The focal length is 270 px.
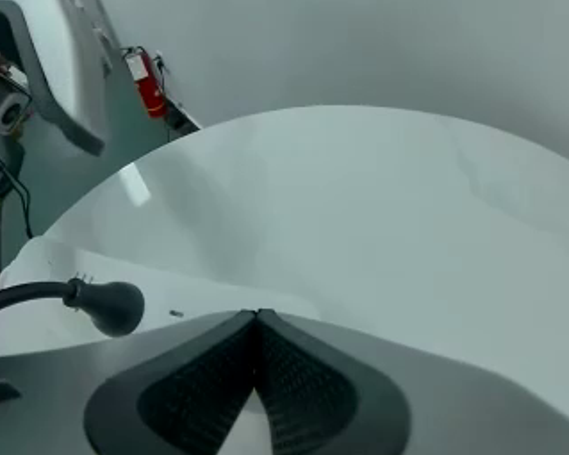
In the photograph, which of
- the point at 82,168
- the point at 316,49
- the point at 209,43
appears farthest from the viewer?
the point at 82,168

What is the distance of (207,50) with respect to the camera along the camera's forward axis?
2.215ft

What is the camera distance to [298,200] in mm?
190

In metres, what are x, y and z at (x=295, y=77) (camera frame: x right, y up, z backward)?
(0.024, 0.283, -0.460)

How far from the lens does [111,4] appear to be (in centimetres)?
122.5

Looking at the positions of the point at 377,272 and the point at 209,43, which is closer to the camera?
the point at 377,272

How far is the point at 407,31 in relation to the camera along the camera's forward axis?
0.802 feet

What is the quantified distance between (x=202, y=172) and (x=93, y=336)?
145mm

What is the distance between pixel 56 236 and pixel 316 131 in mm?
247

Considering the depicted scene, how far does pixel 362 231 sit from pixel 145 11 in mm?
1348

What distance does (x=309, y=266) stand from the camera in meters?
0.164

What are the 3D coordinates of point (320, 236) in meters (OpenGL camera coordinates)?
(0.023, -0.006, -0.174)

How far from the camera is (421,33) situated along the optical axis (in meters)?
0.233

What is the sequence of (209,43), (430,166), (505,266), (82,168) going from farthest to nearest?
1. (82,168)
2. (209,43)
3. (430,166)
4. (505,266)

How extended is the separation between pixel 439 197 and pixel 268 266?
0.126 meters

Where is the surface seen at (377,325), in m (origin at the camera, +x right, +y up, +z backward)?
(0.048, -0.052, -0.137)

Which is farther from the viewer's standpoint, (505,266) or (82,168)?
(82,168)

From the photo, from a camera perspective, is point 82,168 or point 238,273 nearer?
point 238,273

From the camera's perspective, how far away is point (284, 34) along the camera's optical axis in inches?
15.84

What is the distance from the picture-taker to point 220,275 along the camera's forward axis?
0.167 metres

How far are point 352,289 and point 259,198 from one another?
0.090 meters

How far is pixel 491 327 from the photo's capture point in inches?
4.99

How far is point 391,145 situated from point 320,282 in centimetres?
12.6
